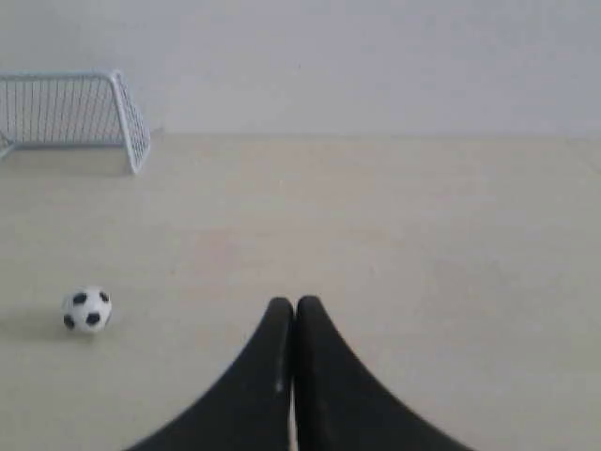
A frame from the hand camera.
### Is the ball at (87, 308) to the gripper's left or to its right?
left

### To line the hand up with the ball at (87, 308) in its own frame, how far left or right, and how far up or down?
0.152 m left, 0.117 m down

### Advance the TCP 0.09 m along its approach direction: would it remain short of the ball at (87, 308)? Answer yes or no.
Yes

